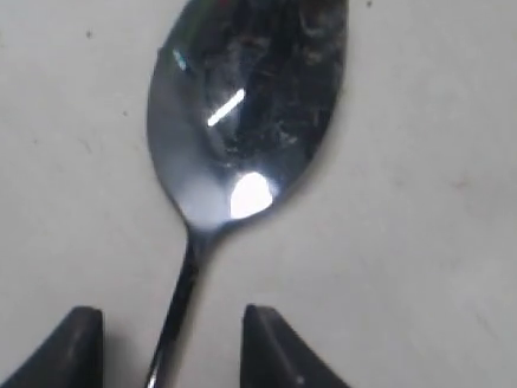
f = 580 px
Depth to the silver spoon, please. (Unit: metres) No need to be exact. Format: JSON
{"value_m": 0.12}
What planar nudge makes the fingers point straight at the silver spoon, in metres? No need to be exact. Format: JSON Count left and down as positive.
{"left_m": -0.02, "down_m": -0.05}
